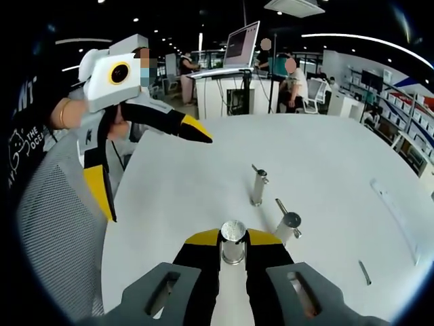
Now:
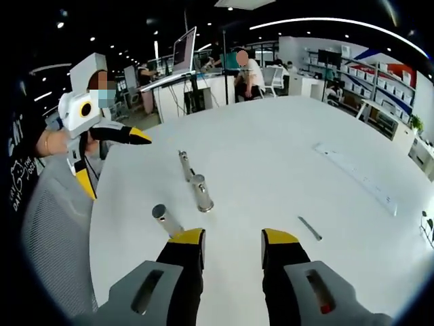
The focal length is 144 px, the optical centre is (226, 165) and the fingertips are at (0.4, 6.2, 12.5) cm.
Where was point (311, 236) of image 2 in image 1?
[363, 280]
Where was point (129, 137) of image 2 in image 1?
[179, 127]
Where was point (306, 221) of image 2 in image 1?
[364, 265]
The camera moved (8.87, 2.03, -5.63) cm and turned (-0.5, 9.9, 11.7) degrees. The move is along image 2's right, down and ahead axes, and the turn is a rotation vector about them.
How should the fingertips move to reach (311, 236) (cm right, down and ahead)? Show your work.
In image 1: (363, 280)
Lens distortion: too large to triangulate
Estimated depth ≈ 16.5 cm
Right of the camera ≈ 12.5 cm
Down from the camera ≈ 10.3 cm
From the fingertips = (right, down, depth) - fingertips = (12.5, 10.3, 16.5) - (0.4, 6.2, 12.5) = (12.1, 4.1, 4.0) cm
Between the fingers? no
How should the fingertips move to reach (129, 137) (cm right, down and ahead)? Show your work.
In image 1: (179, 127)
Lens distortion: too large to triangulate
Estimated depth ≈ 21.8 cm
Right of the camera ≈ -17.9 cm
Down from the camera ≈ -5.2 cm
From the fingertips = (right, down, depth) - fingertips = (-17.9, -5.2, 21.8) - (0.4, 6.2, 12.5) = (-18.3, -11.4, 9.3) cm
Between the fingers? no
